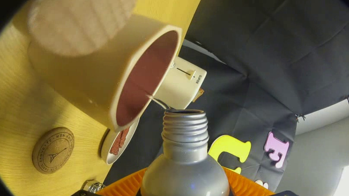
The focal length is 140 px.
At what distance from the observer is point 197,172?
76 millimetres

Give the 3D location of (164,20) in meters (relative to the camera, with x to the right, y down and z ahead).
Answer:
(-0.024, -0.199, 0.269)

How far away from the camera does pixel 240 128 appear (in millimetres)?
824

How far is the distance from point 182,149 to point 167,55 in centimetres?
8.1

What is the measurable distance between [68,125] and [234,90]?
0.979 m

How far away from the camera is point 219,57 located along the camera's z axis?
103.2 centimetres

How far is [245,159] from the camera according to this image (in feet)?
2.429

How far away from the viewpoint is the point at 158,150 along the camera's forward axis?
652 millimetres

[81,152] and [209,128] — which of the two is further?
[209,128]

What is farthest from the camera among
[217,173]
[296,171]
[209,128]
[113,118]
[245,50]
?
[296,171]

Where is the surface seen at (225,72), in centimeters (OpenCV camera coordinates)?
(37.3, -22.0, 98.6)

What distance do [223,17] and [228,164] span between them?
1078 mm

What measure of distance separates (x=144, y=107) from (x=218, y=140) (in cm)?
73.9

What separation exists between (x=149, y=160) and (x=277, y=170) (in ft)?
3.333

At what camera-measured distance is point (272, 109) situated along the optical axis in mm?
991

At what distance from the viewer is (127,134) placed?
43.7cm

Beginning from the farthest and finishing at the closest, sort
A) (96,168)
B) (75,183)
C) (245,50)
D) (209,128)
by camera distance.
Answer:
1. (245,50)
2. (209,128)
3. (96,168)
4. (75,183)

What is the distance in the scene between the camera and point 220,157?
70.8 centimetres

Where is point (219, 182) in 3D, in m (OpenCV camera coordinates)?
(0.030, 0.064, 0.076)

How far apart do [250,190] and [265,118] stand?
3.497ft

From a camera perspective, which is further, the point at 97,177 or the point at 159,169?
the point at 97,177

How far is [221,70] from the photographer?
98.6cm

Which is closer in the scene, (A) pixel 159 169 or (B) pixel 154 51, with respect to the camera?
(A) pixel 159 169
